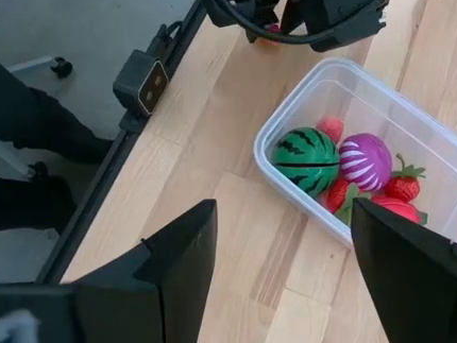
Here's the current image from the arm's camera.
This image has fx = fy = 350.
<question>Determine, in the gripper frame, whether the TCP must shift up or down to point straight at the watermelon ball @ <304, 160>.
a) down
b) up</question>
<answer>a</answer>
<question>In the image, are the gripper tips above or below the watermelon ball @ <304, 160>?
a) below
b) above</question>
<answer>a</answer>
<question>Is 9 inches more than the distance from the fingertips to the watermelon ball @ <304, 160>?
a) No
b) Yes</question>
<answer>b</answer>
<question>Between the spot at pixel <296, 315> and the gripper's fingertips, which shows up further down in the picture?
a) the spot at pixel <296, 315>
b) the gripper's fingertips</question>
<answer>a</answer>
